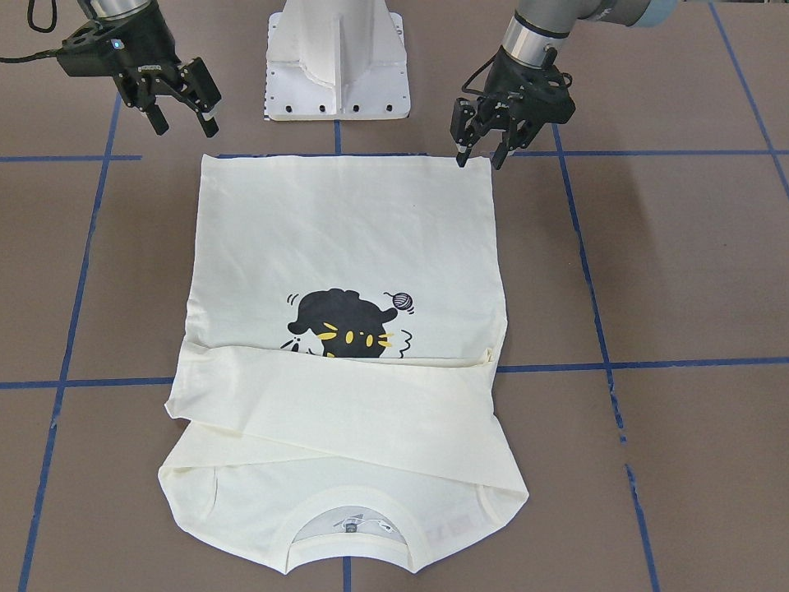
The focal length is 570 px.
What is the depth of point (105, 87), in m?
1.034
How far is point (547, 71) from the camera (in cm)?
71.7
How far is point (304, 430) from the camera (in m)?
0.793
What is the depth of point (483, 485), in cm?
76.7
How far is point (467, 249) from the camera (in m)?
0.933
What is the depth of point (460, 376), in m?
0.812
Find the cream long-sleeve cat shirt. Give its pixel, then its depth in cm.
(338, 400), 81.2 cm
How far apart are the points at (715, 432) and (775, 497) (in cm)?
10.8
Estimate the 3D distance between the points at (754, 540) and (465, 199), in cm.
64.5
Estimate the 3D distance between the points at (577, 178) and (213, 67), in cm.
70.4
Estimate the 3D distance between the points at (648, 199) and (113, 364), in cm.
91.3
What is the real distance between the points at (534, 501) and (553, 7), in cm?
62.7
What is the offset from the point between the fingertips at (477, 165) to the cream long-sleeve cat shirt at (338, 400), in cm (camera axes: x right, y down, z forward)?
-21.0, 35.1, -6.6
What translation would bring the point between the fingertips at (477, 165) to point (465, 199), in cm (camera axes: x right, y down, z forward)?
-0.4, 3.6, 9.3
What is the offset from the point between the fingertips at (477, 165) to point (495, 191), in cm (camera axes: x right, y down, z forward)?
4.8, 2.2, 9.9
